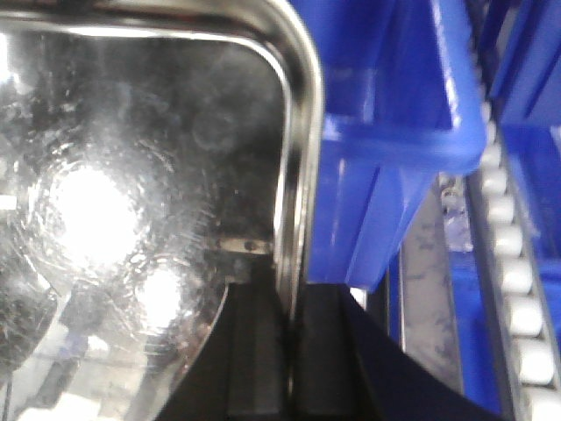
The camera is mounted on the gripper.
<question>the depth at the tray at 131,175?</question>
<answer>153 millimeters</answer>
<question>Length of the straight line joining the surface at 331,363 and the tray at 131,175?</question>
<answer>101 millimeters</answer>
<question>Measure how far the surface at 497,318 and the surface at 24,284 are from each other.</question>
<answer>326 millimeters</answer>
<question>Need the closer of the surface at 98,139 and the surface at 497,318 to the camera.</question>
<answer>the surface at 98,139</answer>
